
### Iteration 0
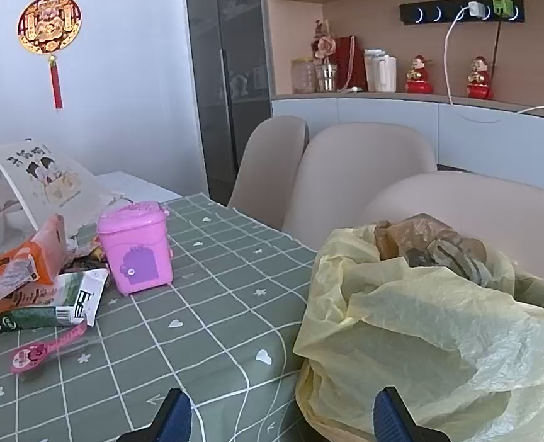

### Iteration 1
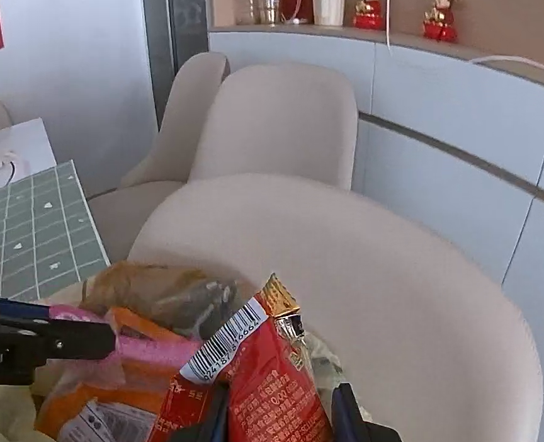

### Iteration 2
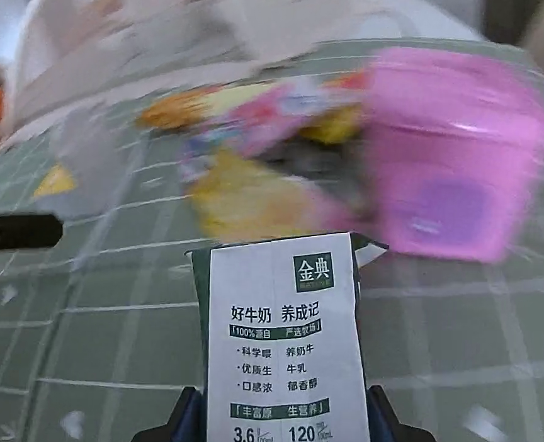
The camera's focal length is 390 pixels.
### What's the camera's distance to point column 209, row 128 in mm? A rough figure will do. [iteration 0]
Around 2250 mm.

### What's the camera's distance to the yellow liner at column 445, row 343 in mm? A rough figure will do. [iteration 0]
Roughly 207 mm.

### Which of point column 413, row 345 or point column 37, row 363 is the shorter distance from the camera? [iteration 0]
It's point column 413, row 345.

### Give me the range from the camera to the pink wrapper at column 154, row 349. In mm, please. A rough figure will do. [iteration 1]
215 mm, roughly.

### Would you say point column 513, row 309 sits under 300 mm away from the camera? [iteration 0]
Yes

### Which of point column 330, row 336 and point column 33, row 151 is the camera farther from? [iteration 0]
The more distant is point column 33, row 151.

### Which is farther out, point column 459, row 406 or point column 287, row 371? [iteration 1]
Point column 459, row 406 is more distant.

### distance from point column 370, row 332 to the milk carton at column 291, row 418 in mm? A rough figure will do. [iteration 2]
81 mm or so.

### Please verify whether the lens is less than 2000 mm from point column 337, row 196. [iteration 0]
Yes

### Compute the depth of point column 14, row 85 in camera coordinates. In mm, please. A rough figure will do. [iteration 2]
The depth is 488 mm.

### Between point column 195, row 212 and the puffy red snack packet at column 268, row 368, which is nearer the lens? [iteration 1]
That's the puffy red snack packet at column 268, row 368.

